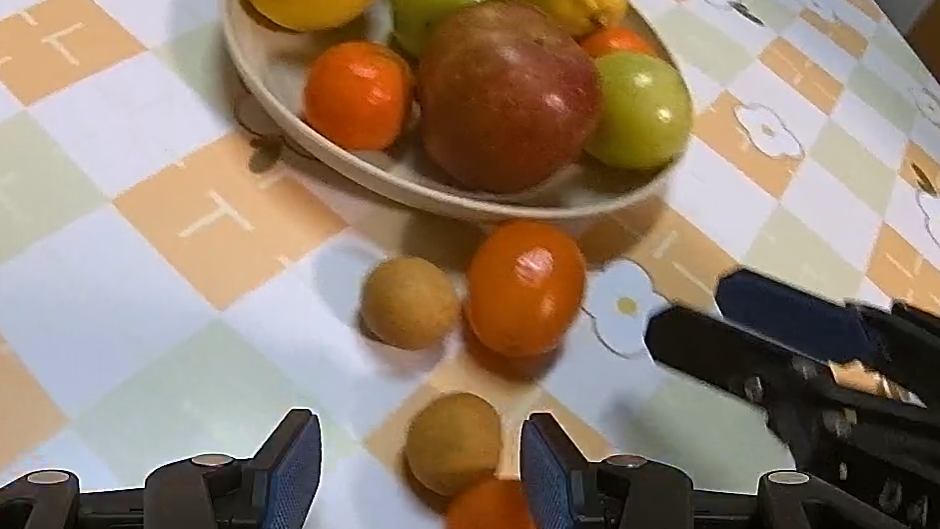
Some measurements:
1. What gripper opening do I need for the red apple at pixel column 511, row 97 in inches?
It measures about 2.4 inches.
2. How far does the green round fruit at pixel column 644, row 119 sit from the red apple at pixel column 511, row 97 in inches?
~2.5 inches
